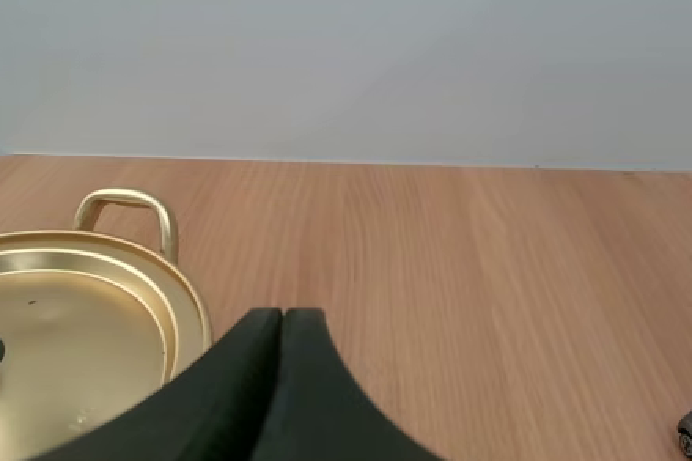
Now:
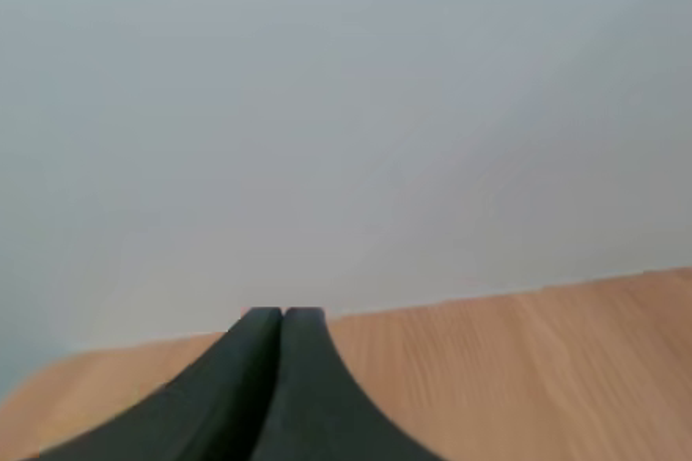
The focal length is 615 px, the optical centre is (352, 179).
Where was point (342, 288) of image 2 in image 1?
[292, 134]
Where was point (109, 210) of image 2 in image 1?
[53, 6]
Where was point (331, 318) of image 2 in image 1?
[276, 162]
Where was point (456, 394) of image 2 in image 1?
[392, 251]
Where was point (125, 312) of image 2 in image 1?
[60, 121]
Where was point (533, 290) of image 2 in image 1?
[483, 168]
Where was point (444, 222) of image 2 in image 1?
[409, 84]
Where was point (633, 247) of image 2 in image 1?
[588, 144]
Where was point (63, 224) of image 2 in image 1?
out of view
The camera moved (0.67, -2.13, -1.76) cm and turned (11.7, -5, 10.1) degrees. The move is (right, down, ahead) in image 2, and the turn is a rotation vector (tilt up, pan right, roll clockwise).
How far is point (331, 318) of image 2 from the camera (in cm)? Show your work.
Match in image 1: (276, 162)
Lens distortion: small
Corrected for the turn = (276, 162) rotated by (-11.7, 5, -10.1) degrees = (338, 297)
Disparity in y = 297 - 318 = -21 px
Pixels from centre = 297 - 179 = 118 px
Depth = (focal length × move down - pixels from centre × move ahead) / disparity = (615 × (-2.13) - 118 × (-1.76)) / (-21) = (-1309.95 - (-207.68)) / (-21) = -1102.27 / (-21) = 52.5 cm
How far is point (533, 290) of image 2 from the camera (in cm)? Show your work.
Match in image 1: (483, 168)
Lens distortion: small
Corrected for the turn = (483, 168) rotated by (-11.7, 5, -10.1) degrees = (550, 267)
Disparity in y = 267 - 290 = -23 px
Pixels from centre = 267 - 179 = 88 px
Depth = (focal length × move down - pixels from centre × move ahead) / disparity = (615 × (-2.13) - 88 × (-1.76)) / (-23) = (-1309.95 - (-154.88)) / (-23) = -1155.07 / (-23) = 50.2 cm
